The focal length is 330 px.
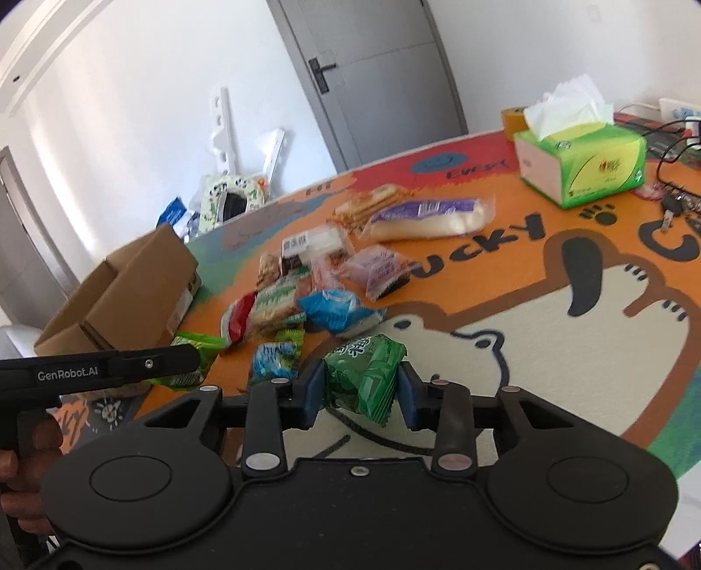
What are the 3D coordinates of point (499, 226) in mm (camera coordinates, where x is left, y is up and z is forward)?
(-131, 60, 286)

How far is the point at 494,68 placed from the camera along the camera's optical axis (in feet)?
3.568

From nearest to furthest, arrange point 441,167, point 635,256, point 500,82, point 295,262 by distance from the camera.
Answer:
point 635,256 < point 295,262 < point 441,167 < point 500,82

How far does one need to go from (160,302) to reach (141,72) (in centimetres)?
212.9

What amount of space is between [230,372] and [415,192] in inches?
12.16

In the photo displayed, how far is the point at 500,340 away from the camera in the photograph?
0.189 meters

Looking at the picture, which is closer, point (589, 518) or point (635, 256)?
point (589, 518)

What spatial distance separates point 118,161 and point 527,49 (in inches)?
96.47

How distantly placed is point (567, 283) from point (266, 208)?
0.541 m

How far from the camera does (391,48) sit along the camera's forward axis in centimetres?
150.9

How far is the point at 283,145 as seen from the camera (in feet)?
5.936

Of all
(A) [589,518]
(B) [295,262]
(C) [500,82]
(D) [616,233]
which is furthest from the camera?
(C) [500,82]

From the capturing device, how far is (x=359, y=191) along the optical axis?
0.486 metres

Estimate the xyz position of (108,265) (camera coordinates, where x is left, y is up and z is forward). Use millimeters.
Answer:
(384, 38, 392)

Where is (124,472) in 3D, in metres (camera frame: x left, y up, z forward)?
(0.045, -0.035, 0.043)

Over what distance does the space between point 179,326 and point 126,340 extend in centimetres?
9.9

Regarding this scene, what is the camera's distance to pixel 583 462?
48mm

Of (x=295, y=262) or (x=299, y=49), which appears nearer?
(x=295, y=262)

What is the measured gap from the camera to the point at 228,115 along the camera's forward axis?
5.397 ft

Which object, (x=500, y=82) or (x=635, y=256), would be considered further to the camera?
(x=500, y=82)

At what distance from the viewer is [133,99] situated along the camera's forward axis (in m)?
1.483

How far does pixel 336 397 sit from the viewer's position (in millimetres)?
132

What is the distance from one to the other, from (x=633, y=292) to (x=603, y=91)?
0.796 metres
